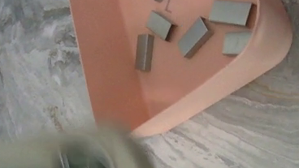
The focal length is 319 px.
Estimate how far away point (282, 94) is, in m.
0.161
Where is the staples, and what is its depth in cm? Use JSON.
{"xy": [194, 36], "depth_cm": 19.4}
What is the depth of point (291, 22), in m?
0.158
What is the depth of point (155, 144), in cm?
23.1
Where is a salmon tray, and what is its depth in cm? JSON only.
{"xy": [109, 58], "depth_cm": 23.4}
